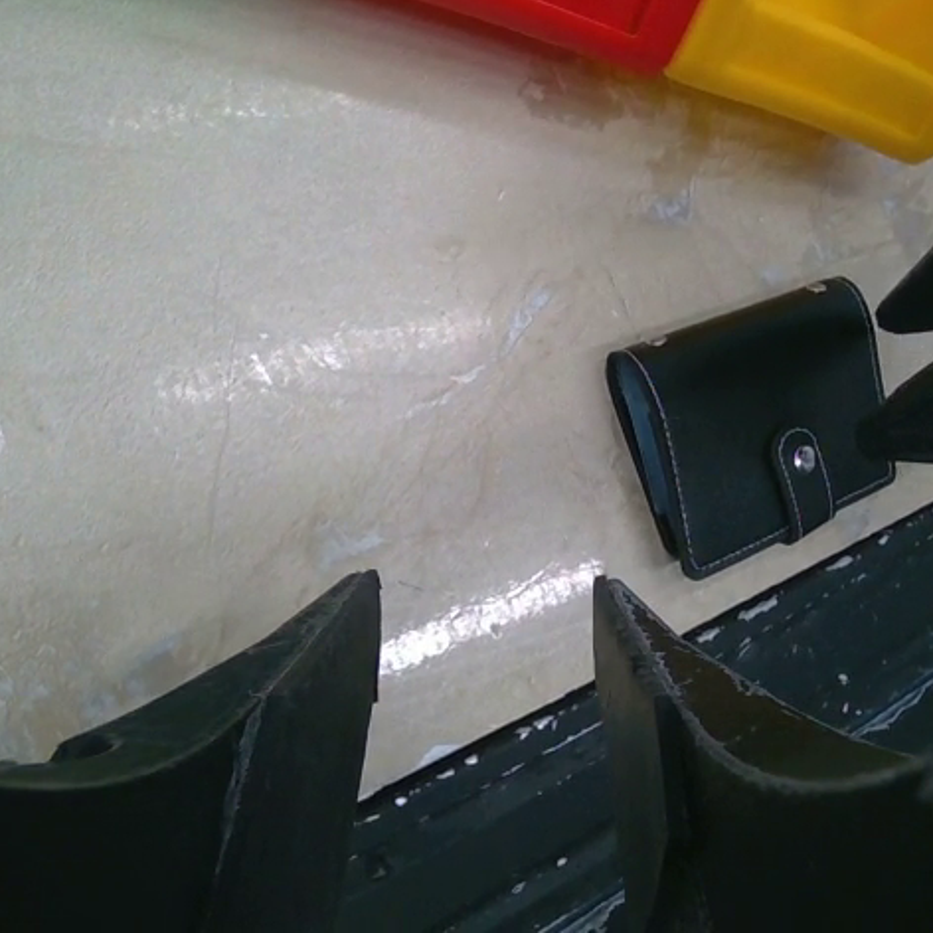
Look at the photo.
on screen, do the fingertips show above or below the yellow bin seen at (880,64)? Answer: below
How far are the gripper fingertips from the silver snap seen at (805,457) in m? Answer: 0.153 m
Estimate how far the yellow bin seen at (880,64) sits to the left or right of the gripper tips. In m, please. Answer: right 0.126 m
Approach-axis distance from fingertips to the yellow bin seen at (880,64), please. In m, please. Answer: 0.184 m
